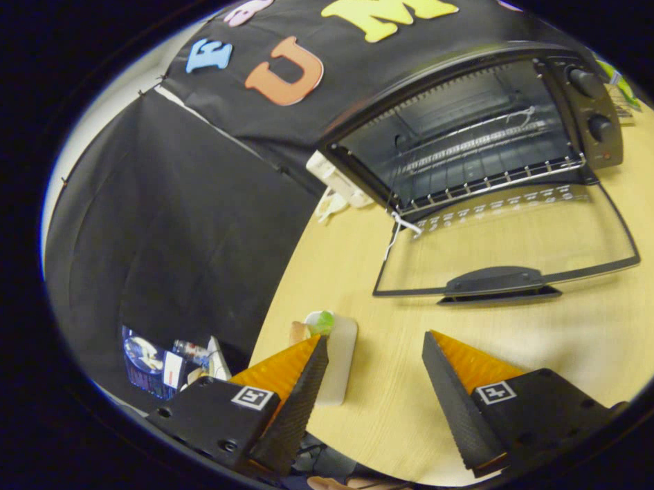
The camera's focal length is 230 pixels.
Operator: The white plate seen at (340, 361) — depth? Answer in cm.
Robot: 23.1 cm.
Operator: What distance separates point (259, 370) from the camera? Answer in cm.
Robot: 9.6 cm.
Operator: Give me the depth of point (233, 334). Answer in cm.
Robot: 93.7 cm.
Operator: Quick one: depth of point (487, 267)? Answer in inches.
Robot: 7.2 in.
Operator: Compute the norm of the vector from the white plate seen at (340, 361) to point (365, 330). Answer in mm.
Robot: 58 mm.
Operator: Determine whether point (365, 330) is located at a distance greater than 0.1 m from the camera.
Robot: Yes.
